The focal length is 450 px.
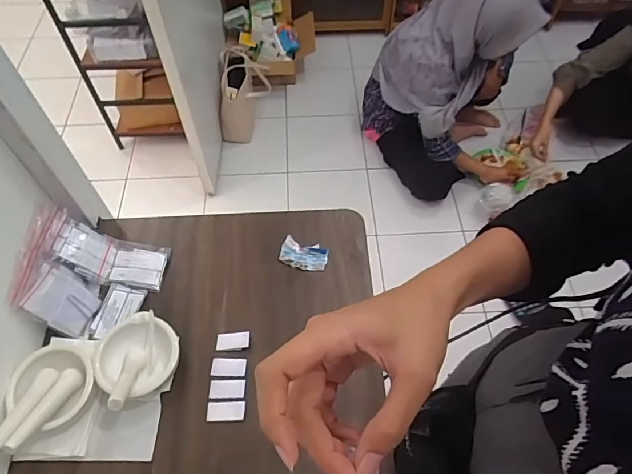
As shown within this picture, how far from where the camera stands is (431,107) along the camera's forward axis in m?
1.47

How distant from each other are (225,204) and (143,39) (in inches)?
24.14

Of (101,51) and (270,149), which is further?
(270,149)

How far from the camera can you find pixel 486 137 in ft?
6.06

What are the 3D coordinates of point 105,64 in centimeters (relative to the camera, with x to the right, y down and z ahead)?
(-68.7, -56.5, 148.9)

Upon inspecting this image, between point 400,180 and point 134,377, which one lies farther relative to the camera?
point 400,180

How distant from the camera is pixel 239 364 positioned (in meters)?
0.59

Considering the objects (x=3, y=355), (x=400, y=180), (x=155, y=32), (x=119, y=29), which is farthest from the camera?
(x=400, y=180)

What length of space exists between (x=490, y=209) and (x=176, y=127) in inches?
46.94

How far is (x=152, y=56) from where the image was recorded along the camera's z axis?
4.876 feet

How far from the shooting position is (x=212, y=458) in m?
0.53

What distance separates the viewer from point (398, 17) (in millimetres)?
2229

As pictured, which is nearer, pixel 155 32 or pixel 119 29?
pixel 155 32

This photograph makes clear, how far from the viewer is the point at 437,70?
4.600ft

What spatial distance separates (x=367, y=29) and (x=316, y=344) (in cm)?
226.1

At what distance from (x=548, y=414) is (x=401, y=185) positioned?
1.46 m

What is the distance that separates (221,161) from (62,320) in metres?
1.23

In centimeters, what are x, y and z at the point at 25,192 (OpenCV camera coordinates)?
(-37.0, -5.6, 58.1)

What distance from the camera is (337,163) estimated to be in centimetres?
178.7

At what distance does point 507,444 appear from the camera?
0.42m

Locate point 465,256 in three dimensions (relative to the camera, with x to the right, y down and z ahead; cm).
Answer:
(10.6, 1.3, 31.9)

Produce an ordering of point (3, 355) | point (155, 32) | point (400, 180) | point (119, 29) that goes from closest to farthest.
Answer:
point (3, 355) < point (155, 32) < point (119, 29) < point (400, 180)

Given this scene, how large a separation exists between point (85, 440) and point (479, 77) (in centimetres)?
144.1
